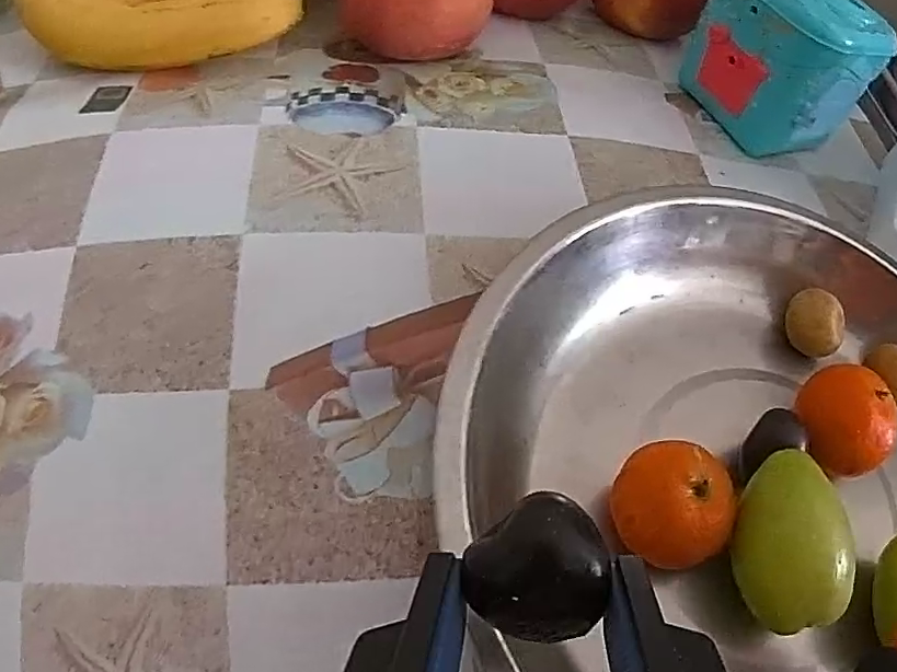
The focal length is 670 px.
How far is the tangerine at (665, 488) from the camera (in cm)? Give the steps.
Physical span ~ 3.6 cm
Opposite edges: (645, 445), (699, 560)
Apparent span = sqrt((699 - 645)**2 + (560 - 445)**2) = 127 px
Distance from the camera = focal length * physical span / apparent span = 670 * 3.6 / 127 = 19.0 cm
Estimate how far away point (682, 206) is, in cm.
23.2
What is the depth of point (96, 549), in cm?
16.3
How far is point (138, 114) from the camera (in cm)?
24.0
